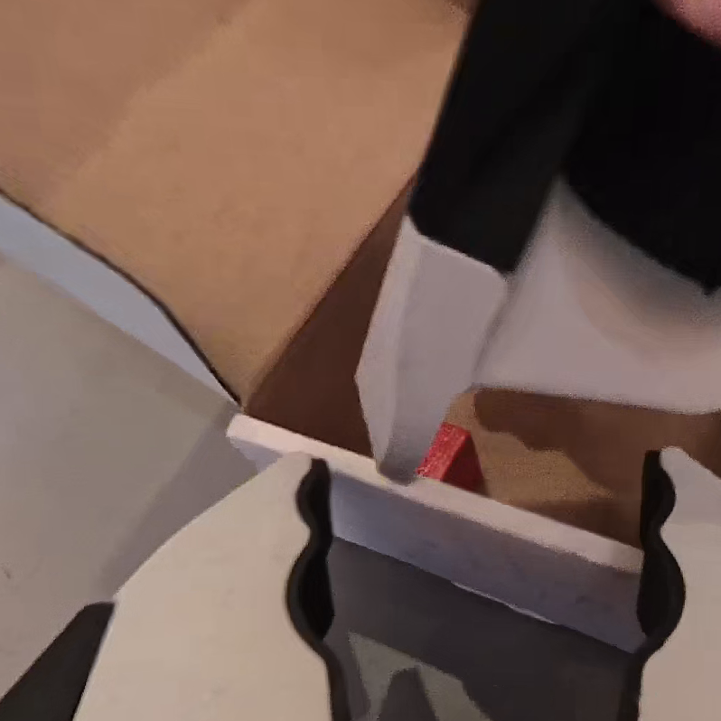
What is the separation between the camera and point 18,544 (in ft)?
0.760

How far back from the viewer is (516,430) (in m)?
0.204

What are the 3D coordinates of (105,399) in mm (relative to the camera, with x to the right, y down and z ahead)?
(-81, 17, 264)

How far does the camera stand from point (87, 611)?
9.2 cm

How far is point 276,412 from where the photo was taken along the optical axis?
6.70 inches

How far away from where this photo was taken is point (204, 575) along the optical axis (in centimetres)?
9.6

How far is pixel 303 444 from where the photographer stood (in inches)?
6.08

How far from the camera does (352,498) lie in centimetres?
15.7

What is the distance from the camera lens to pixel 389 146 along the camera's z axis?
0.201 meters

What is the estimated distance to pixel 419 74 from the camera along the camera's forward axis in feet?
0.689
